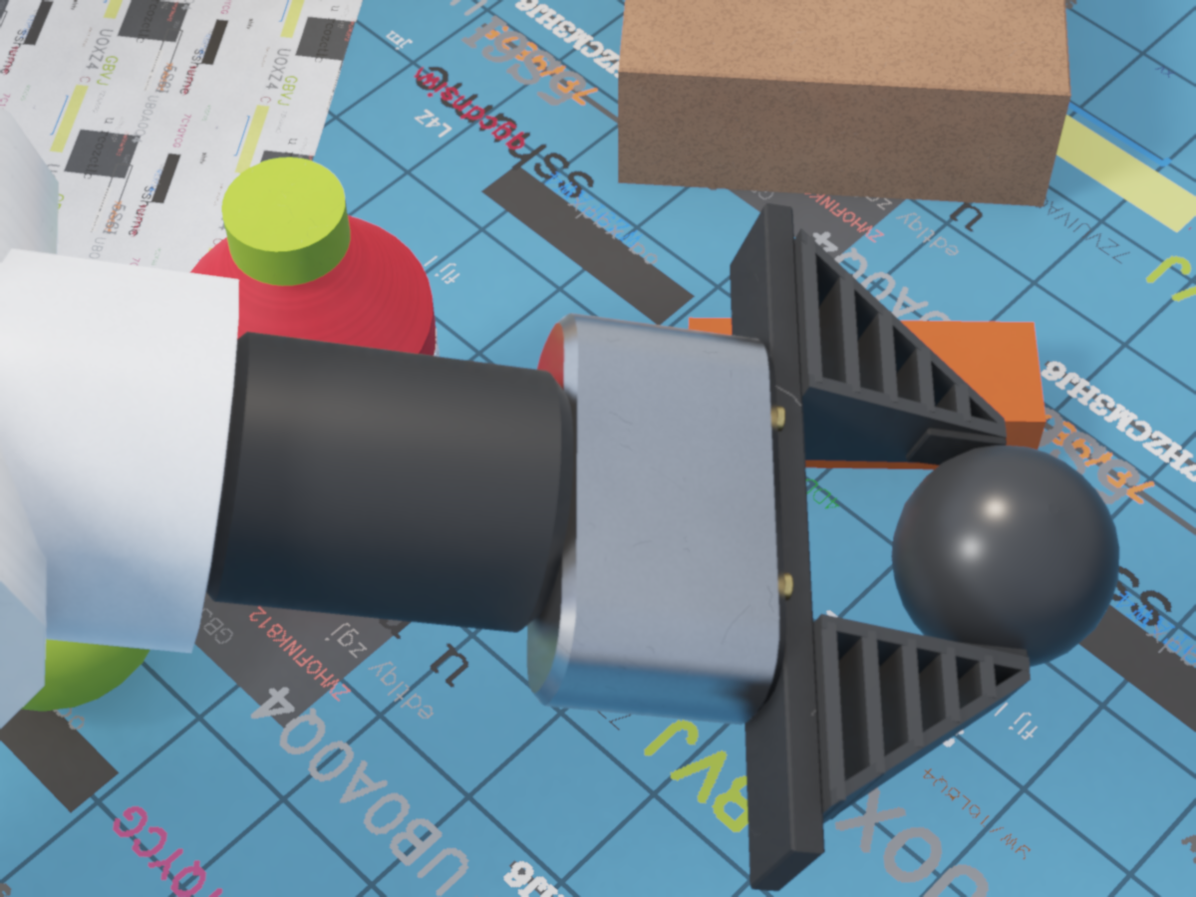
Q1. Can you tell how far the ball @ [1007, 552] is from the camera? Measure in mm.
A1. 391

Q2. Straight-line distance, the point at [39, 673] to the ball @ [1007, 552]? Measure in mm.
A2. 171

Q3. Tell me the distance between the camera and the point at [1040, 361]. Measure in mm.
A3. 665

Q4. Depth comparison between the point at [469, 672] and the point at [182, 177]: which is farther?
A4. point at [182, 177]

Q5. What's the camera's distance to the point at [437, 282]? Measure in mm.
A5. 684

Q6. What distance separates the point at [39, 673] from the camera? Measure in mm.
A6. 350

Q7. How far back from the lens is the point at [240, 657]? Measure in mm.
A7. 607

